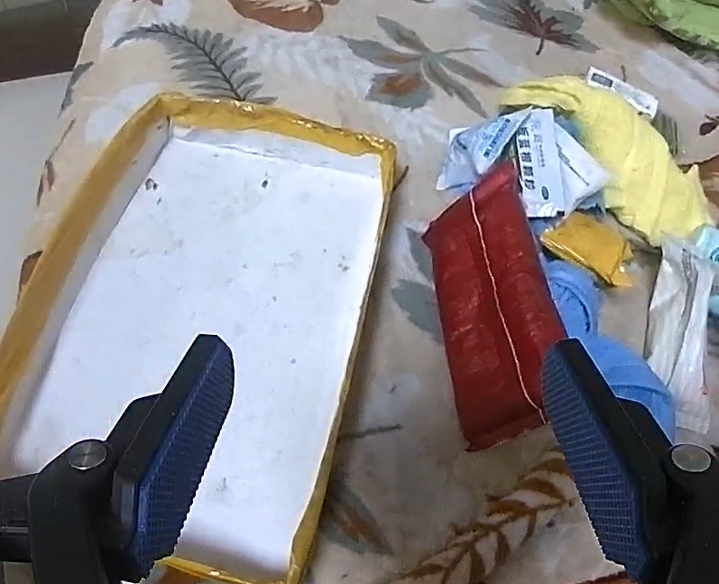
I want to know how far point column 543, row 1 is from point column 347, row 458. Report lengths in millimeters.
roughly 588 mm
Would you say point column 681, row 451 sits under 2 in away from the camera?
No
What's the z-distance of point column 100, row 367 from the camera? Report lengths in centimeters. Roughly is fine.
I'd estimate 31 cm.
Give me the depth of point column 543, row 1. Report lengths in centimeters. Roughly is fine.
The depth is 60 cm.
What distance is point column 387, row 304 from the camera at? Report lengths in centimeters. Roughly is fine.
Approximately 35 cm.
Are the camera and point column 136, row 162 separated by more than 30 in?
No
